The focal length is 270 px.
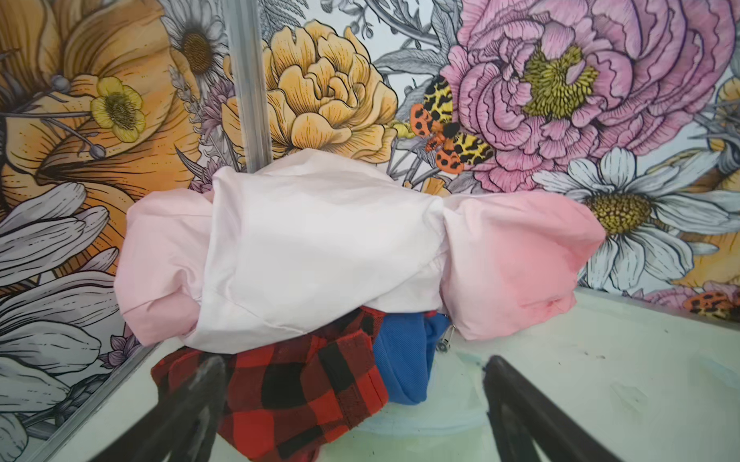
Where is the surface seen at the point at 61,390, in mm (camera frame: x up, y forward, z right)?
(-171, 298, -355)

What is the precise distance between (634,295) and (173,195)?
74.9 cm

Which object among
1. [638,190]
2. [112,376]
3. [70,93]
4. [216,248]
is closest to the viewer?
[216,248]

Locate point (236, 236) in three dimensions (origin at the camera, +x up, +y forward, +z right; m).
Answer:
(-0.004, 0.235, -0.120)

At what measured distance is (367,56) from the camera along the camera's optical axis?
430 mm

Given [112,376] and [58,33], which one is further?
[112,376]

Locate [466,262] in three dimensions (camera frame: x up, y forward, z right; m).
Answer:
(-0.033, 0.310, 0.107)

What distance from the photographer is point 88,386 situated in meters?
0.327

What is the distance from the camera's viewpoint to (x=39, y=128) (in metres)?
0.229

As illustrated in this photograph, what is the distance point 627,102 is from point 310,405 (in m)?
0.535

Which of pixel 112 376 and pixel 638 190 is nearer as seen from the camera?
pixel 112 376

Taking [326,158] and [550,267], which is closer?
[550,267]

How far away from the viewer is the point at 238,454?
26.8 cm

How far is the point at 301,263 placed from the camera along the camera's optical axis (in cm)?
23.2

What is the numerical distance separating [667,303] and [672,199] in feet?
0.671

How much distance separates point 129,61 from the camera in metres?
0.287

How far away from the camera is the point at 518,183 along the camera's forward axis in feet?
1.560

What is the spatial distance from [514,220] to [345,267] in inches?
8.51

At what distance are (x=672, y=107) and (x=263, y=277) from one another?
55.7 centimetres

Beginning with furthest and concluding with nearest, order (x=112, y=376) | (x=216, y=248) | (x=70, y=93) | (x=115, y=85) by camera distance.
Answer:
1. (x=112, y=376)
2. (x=115, y=85)
3. (x=70, y=93)
4. (x=216, y=248)

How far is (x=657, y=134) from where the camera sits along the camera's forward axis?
0.399 metres

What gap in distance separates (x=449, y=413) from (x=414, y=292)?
0.149 meters

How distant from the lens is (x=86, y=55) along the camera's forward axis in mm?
249
